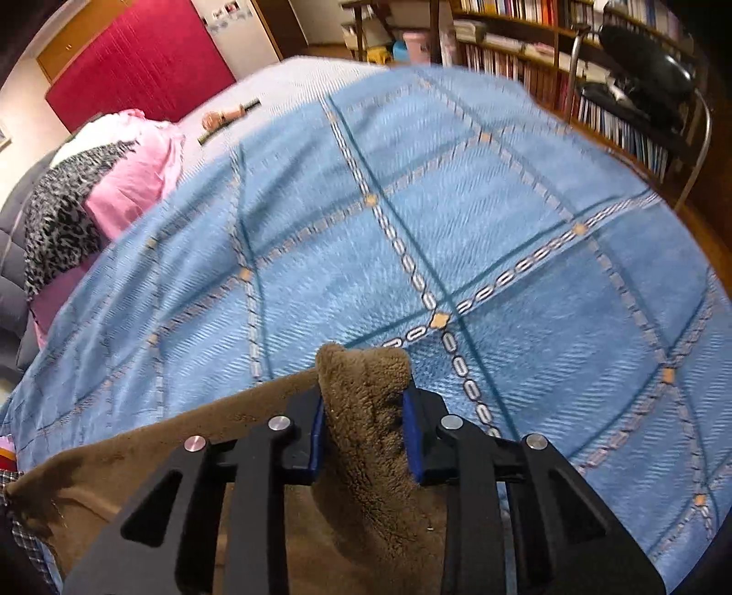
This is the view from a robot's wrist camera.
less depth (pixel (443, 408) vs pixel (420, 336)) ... pixel (443, 408)
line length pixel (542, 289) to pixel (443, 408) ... 11.2 cm
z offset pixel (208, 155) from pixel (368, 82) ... 54.2 cm
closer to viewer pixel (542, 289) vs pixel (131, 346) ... pixel (542, 289)
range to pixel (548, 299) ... 14.4 cm
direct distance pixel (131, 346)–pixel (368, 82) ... 44.3 cm
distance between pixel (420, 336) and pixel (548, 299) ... 8.4 cm
